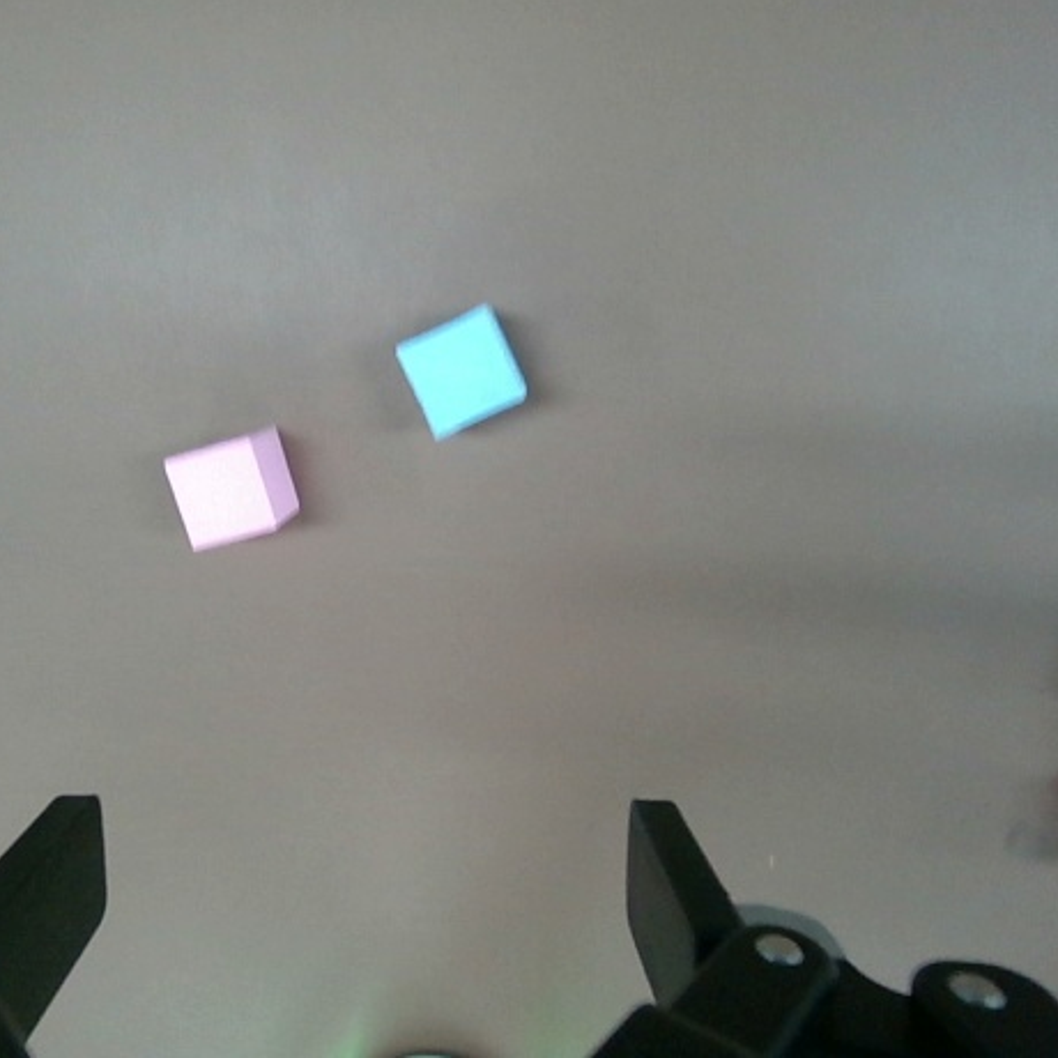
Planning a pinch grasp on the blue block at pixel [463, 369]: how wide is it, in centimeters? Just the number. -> 6.2
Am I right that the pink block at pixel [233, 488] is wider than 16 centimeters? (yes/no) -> no
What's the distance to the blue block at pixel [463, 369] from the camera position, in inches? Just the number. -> 21.1
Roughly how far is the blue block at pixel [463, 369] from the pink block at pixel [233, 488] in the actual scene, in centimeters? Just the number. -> 16.6
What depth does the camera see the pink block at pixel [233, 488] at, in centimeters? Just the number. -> 57.2
